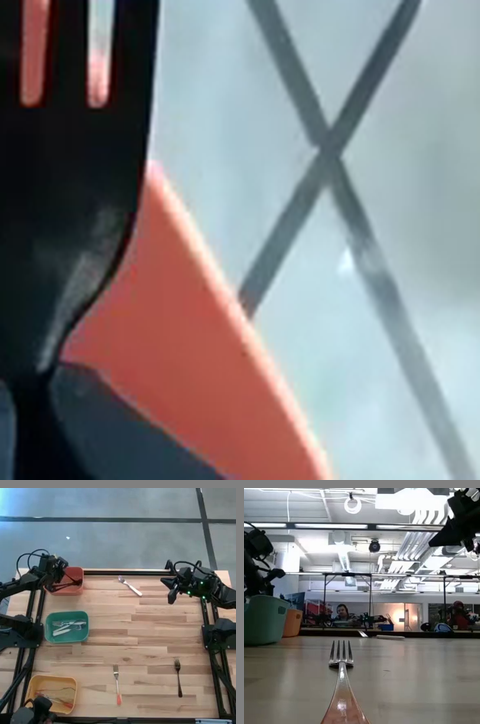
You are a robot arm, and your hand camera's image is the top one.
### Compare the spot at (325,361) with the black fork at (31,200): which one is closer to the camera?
black fork at (31,200)

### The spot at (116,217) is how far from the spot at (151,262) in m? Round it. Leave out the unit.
0.04

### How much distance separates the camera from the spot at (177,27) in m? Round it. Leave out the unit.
1.73

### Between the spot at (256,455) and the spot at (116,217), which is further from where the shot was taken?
spot at (256,455)

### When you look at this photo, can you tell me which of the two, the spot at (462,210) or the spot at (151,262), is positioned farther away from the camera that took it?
spot at (462,210)

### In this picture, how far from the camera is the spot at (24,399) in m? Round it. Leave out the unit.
0.09

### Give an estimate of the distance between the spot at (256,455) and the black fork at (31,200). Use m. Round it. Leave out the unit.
0.08

